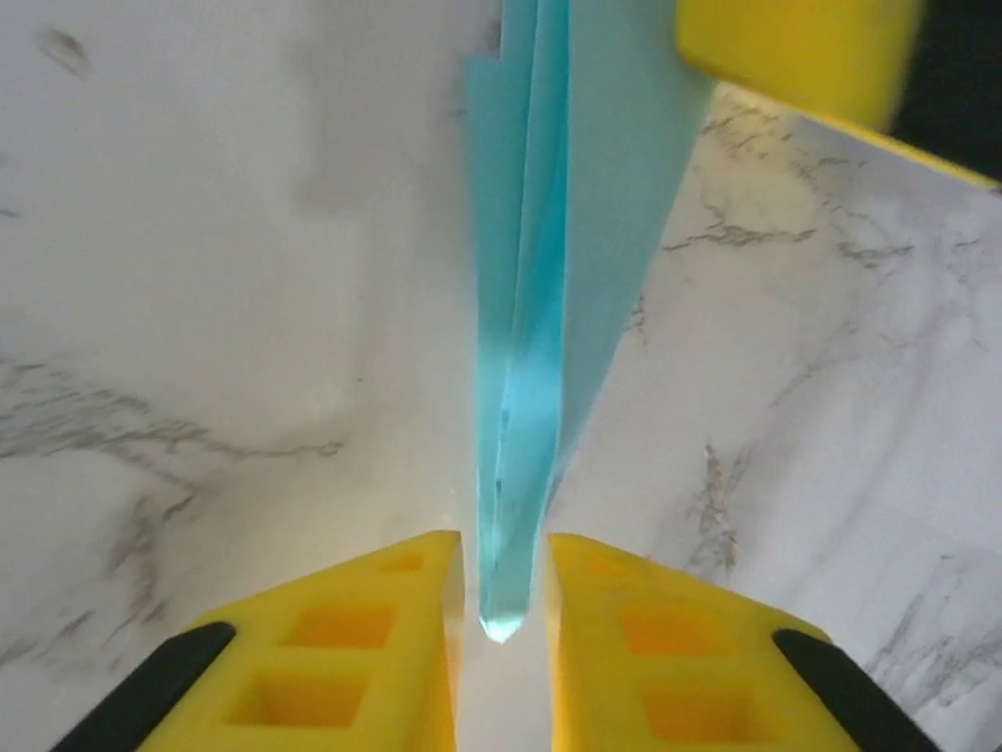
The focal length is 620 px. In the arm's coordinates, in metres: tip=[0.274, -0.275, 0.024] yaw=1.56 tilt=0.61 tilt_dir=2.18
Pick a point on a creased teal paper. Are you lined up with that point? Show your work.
Creased teal paper: pixel (589, 108)
Spot straight below the gripper: (464, 528)
Gap right in the image: about 0.022 m
Gap up in the image: about 0.072 m
Image right, in the arm's axes = (cos(yaw), sin(yaw)) = (cos(1.56), sin(1.56)) = (0.011, 1.000)
Image up, in the arm's axes = (-sin(yaw), cos(yaw)) = (-1.000, 0.011)
Move = gap right * image right + gap up * image up = 0.022 * (0.011, 1.000) + 0.072 * (-1.000, 0.011) = (-0.072, 0.023) m
Goal = tip + move = (0.274, -0.275) + (-0.072, 0.023) = (0.202, -0.252) m
Distance to move = sqrt((-0.072)^2 + 0.023^2) = 0.076 m
Lined up (within 0.02 m)? 0.076 >= 0.02, so no
